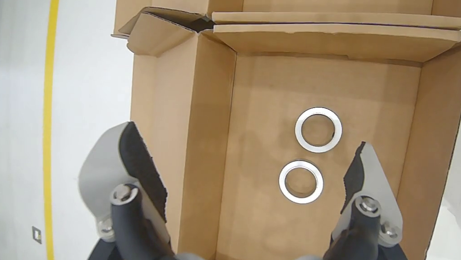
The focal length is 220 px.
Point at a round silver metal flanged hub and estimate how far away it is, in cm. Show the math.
Position in the image: (318, 111)
Endpoints: (295, 130), (342, 130)
Size in the image = 342 − 295 = 47 px
True size ≈ 4.9 cm
Depth = focal length × true size ÷ size in the image = 220 × 4.9 ÷ 47 = 22.9 cm
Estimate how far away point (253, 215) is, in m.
0.280
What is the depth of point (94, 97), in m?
1.293
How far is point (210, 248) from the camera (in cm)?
29.2
